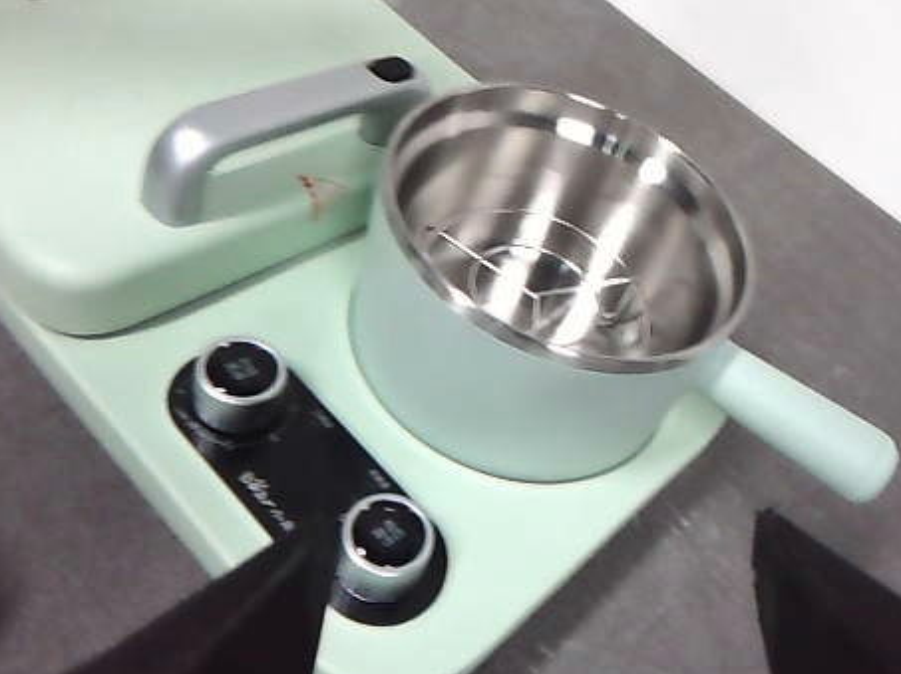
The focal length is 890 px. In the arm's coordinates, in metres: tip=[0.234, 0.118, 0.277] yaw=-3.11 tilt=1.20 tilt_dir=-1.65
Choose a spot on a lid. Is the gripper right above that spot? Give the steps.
Lid: pixel (32, 104)
Spot straight below the gripper: below the image
Error right in the image ≈ -0.179 m
Error up in the image ≈ 0.267 m
Image right, in the arm's axes = (cos(yaw), sin(yaw)) = (cos(-3.11), sin(-3.11)) = (-1.000, -0.032)
Image up, in the arm's axes = (-sin(yaw), cos(yaw)) = (0.032, -1.000)
Move = error right × image right + error up × image up = -0.179 × (-1.000, -0.032) + 0.267 × (0.032, -1.000) = (0.188, -0.261) m
Goal = tip + move = (0.234, 0.118) + (0.188, -0.261) = (0.422, -0.143) m
Distance to move = √(0.188² + (-0.261)²) = 0.322 m
Lined up (within 0.02 m)? 0.322 ≥ 0.02, so no
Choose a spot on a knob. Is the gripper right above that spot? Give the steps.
Knob: pixel (239, 372)
Spot straight below the gripper: below the image
Error right in the image ≈ -0.070 m
Error up in the image ≈ 0.167 m
Image right, in the arm's axes = (cos(yaw), sin(yaw)) = (cos(-3.11), sin(-3.11)) = (-1.000, -0.032)
Image up, in the arm's axes = (-sin(yaw), cos(yaw)) = (0.032, -1.000)
Move = error right × image right + error up × image up = -0.070 × (-1.000, -0.032) + 0.167 × (0.032, -1.000) = (0.075, -0.165) m
Goal = tip + move = (0.234, 0.118) + (0.075, -0.165) = (0.309, -0.047) m
Distance to move = √(0.075² + (-0.165)²) = 0.181 m
Lined up (within 0.02 m)? 0.181 ≥ 0.02, so no
